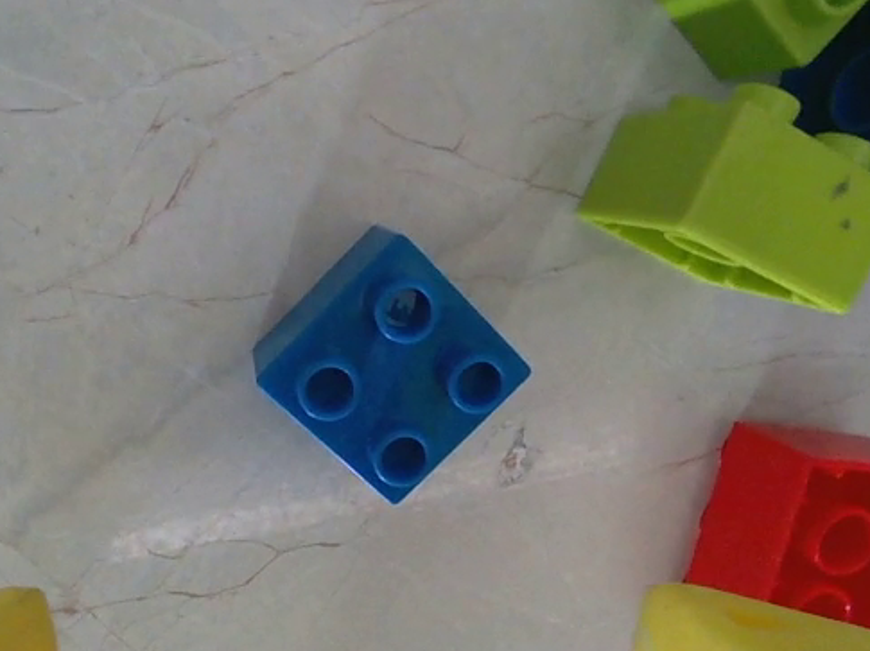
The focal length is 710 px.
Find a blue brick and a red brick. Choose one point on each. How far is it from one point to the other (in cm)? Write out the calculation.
Blue brick: at (393, 364), depth ≈ 10.6 cm
Red brick: at (815, 526), depth ≈ 12.6 cm
Difference in the image plane ≈ 8.3 cm
Depth difference = 12.6 − 10.6 = 2.0 cm
Straight-line distance = √(difference in the image plane² + depth difference²) = √(8.3² + 2.0²) = 8.5 cm
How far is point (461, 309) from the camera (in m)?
0.106
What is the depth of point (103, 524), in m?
0.128
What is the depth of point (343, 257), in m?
0.121
